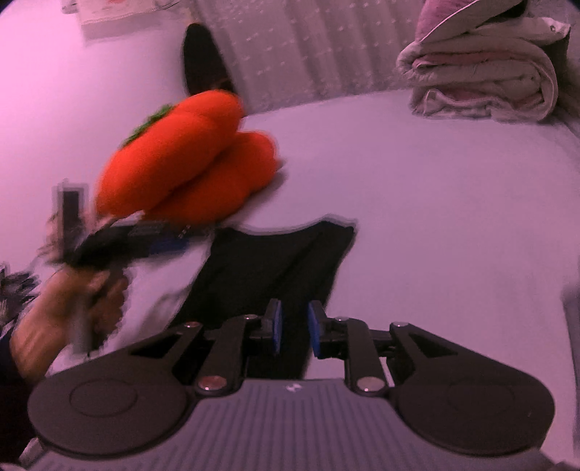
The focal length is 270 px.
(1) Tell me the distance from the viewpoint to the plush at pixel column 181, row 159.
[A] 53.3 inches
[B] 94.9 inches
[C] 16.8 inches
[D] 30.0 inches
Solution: C
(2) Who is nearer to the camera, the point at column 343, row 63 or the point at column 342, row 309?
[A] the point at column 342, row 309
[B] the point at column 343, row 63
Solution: A
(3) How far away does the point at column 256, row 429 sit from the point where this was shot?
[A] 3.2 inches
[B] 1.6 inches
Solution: B
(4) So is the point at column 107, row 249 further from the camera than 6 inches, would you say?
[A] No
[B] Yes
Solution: B
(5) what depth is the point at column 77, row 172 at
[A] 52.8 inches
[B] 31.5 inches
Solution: A
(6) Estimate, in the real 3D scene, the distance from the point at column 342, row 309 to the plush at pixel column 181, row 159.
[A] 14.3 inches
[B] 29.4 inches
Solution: A
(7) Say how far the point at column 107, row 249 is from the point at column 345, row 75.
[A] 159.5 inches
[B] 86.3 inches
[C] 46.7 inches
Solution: B
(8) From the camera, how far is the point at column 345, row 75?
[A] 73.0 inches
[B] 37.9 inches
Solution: A
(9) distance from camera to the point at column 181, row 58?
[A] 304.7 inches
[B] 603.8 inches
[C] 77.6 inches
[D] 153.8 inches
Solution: C
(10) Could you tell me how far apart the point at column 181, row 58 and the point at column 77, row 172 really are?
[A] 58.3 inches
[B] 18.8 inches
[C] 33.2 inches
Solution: A
